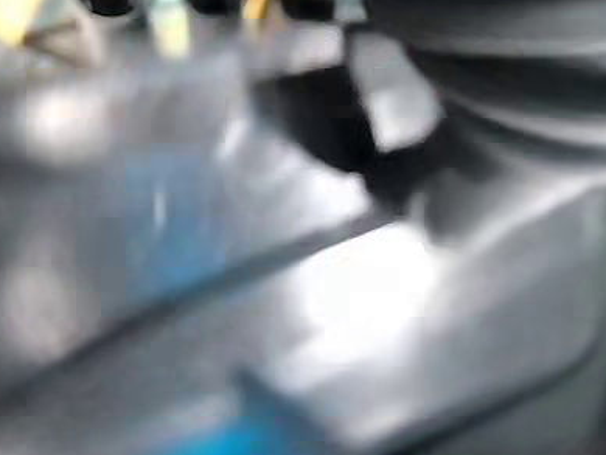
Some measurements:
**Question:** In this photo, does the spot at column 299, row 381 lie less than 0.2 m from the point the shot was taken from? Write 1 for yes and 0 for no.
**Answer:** 1

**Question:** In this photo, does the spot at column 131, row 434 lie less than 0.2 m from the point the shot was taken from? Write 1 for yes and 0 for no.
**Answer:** 1

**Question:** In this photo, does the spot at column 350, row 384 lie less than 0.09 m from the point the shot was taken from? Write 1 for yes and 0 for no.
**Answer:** 0

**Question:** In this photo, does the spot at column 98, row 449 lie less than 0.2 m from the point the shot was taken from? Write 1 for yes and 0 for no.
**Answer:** 1

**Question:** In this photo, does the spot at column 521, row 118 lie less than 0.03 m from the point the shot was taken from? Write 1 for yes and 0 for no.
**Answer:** 0

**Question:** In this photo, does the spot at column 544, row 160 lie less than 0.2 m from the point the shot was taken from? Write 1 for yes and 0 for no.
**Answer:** 1

